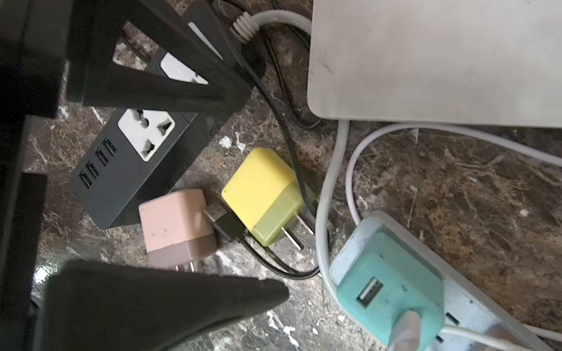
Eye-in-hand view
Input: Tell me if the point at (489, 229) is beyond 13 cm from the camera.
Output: Yes.
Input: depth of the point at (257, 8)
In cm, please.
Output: ~23.1 cm.
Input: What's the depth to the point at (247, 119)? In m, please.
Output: ~0.235 m.
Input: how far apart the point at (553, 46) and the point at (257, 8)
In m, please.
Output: ~0.176 m.
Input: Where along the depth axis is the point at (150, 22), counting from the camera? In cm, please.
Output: ~14.0 cm.
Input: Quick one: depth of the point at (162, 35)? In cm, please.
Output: ~14.4 cm.
